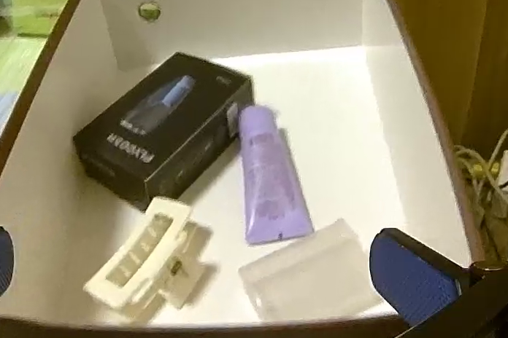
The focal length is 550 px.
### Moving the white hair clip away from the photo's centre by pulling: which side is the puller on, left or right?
left

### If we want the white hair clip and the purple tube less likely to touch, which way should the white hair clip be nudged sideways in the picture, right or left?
left

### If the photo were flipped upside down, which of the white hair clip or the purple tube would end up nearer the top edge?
the white hair clip

